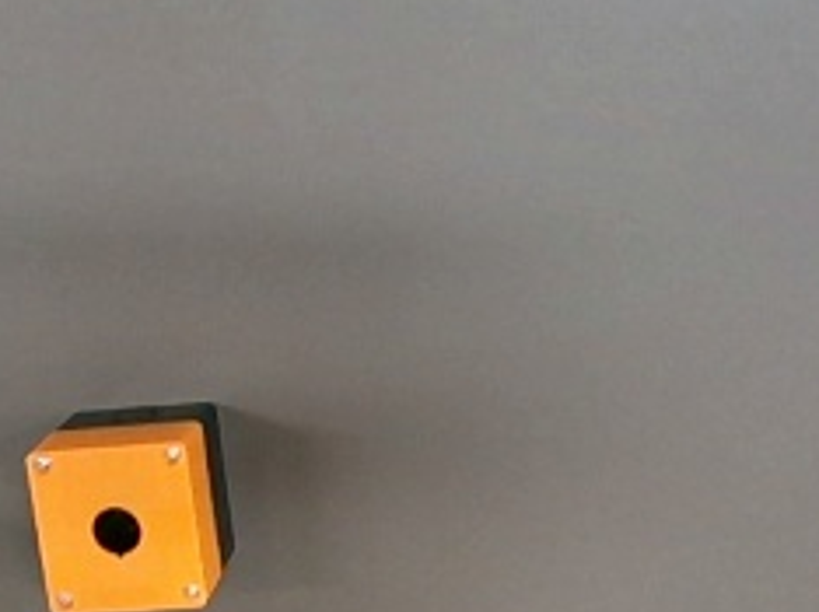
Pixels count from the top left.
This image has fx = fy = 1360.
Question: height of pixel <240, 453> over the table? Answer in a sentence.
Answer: It's 0.0 centimeters up.

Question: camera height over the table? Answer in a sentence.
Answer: The camera is at 61.2 centimeters.

